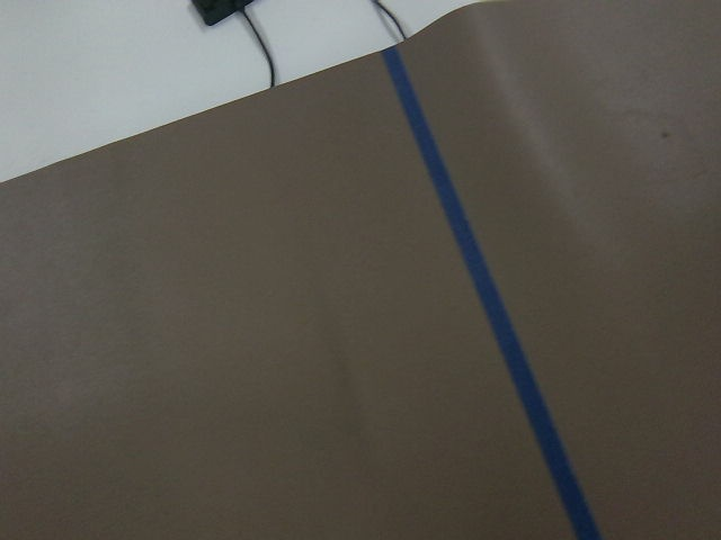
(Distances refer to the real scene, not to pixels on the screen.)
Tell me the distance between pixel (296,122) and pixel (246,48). 204 mm
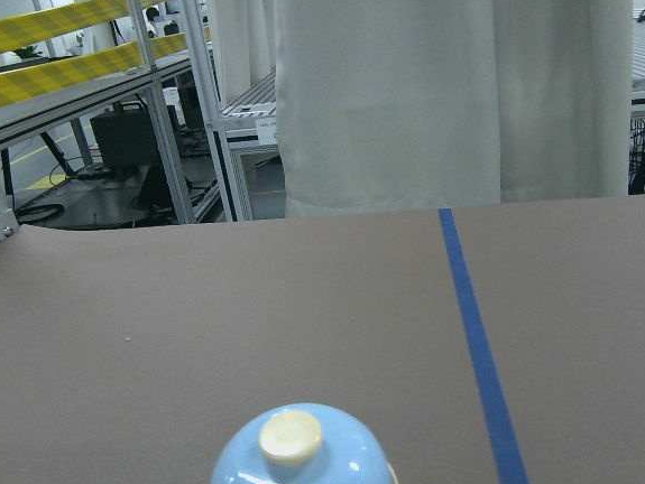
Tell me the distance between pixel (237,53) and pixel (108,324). 1017 mm
